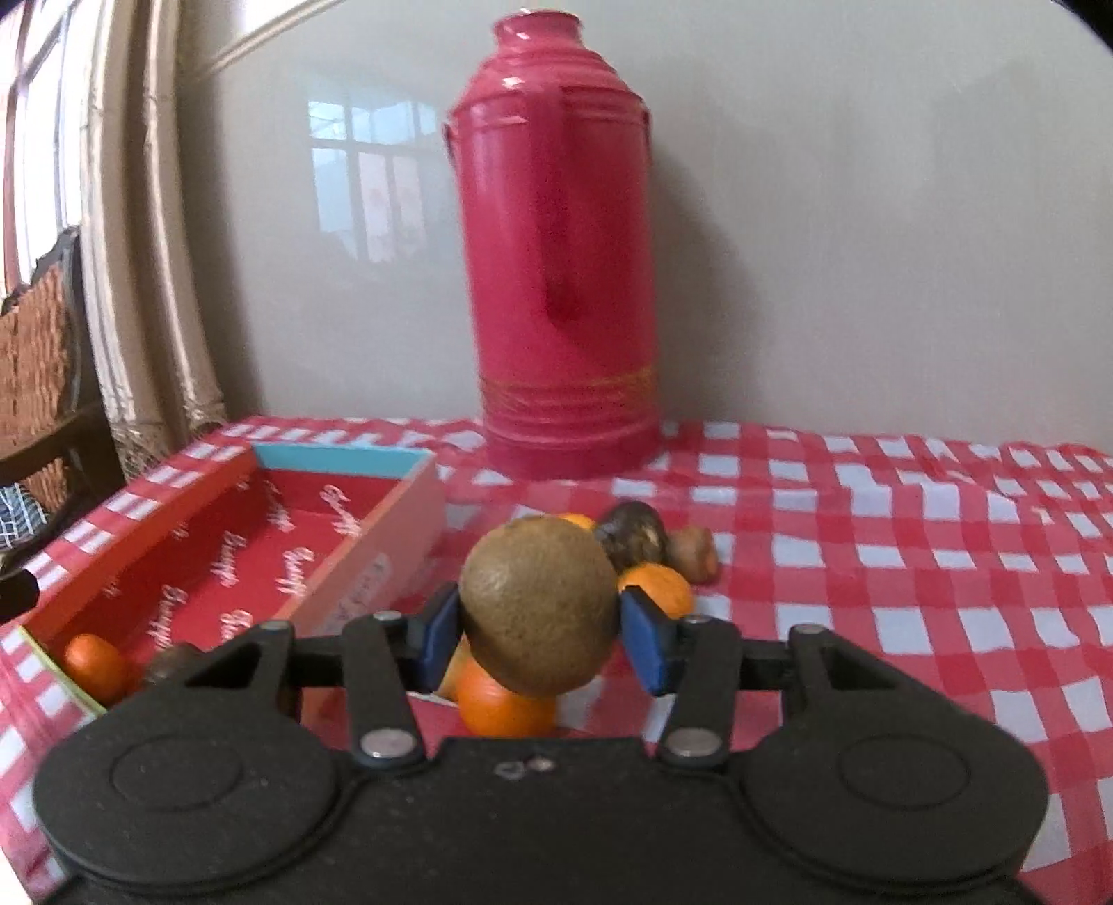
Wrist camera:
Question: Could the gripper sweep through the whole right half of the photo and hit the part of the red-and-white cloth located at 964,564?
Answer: yes

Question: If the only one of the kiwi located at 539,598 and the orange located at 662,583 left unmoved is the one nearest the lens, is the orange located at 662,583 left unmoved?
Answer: no

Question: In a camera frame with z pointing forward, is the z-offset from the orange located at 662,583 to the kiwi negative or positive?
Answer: negative

